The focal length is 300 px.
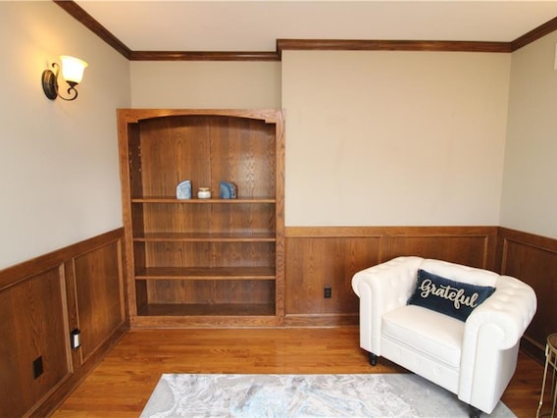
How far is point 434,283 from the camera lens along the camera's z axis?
230 centimetres

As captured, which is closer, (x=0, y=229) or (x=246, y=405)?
(x=0, y=229)

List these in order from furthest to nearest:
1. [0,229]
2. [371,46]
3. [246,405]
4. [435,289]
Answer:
[371,46] > [435,289] > [246,405] > [0,229]

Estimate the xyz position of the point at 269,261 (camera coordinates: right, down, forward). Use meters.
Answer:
(-0.10, 0.55, 3.17)

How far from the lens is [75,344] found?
2.07m

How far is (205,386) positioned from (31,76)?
7.36ft

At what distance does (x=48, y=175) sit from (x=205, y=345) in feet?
5.87

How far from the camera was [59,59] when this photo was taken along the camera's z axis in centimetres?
191

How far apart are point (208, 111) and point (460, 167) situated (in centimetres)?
237

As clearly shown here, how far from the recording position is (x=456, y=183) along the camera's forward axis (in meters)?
2.87

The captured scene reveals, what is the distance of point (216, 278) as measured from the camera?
2.84 m

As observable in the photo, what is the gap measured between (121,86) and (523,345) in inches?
166

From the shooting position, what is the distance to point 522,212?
105 inches

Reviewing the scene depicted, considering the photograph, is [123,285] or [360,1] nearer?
[360,1]

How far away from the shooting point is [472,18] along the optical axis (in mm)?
2293

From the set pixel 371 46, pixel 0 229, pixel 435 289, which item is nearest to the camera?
pixel 0 229

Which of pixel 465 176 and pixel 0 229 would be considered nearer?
pixel 0 229

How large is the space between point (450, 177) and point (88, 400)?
3.38m

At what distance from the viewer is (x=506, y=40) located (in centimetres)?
269

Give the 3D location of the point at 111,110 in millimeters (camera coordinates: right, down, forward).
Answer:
(-1461, -860, 2570)

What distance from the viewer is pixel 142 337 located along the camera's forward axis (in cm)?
273

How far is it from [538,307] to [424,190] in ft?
4.16

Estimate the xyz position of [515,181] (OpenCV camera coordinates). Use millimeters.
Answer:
(2087, -248, 2738)
